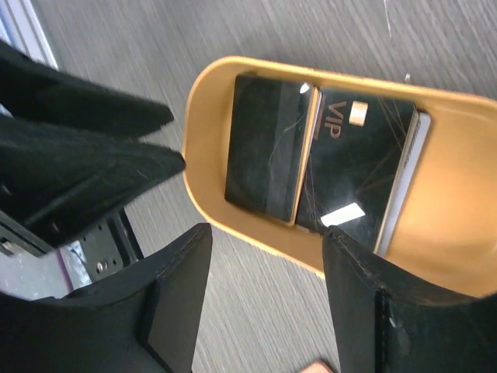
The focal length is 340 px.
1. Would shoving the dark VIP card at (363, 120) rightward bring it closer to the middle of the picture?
no
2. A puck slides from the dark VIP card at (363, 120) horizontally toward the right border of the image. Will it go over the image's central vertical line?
no
